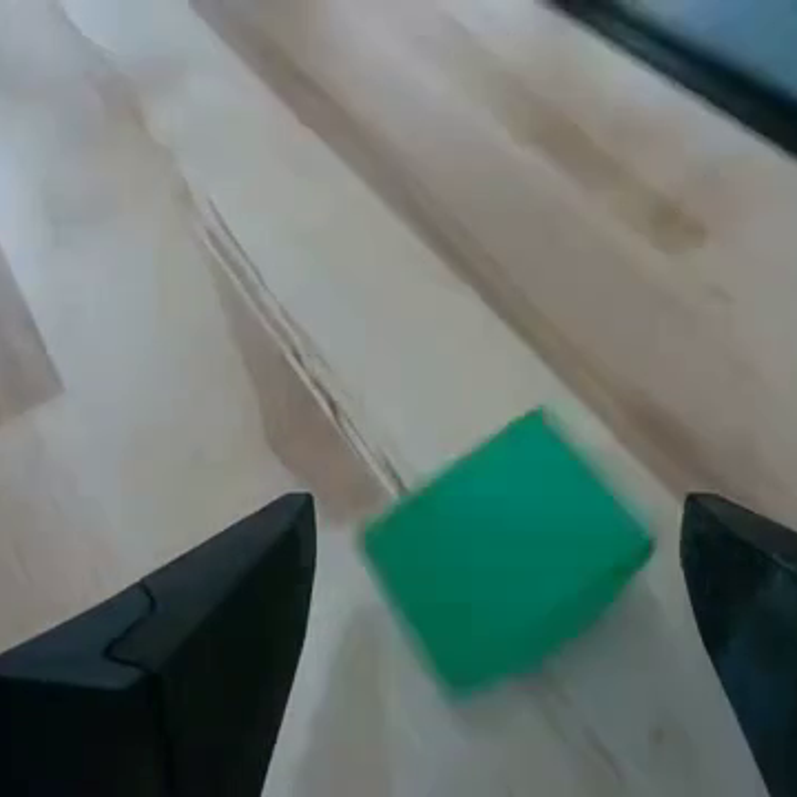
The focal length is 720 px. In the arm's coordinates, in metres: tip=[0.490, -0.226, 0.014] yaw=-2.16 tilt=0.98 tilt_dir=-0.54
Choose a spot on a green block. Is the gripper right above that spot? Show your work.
Green block: at (503, 550)
Where the gripper would land: (507, 530)
Gap right in the image: about -0.001 m
Gap up in the image: about -0.003 m
Image right, in the arm's axes = (cos(yaw), sin(yaw)) = (cos(-2.16), sin(-2.16)) = (-0.556, -0.831)
Image up, in the arm's axes = (-sin(yaw), cos(yaw)) = (0.831, -0.556)
Move = gap right * image right + gap up * image up = -0.001 * (-0.556, -0.831) + (-0.003) * (0.831, -0.556) = (-0.002, 0.002) m
Goal = tip + move = (0.490, -0.226) + (-0.002, 0.002) = (0.488, -0.224) m
Length of the move = sqrt((-0.002)^2 + 0.002^2) = 0.003 m
Lined up (within 0.02 m)? 0.003 < 0.02, so yes
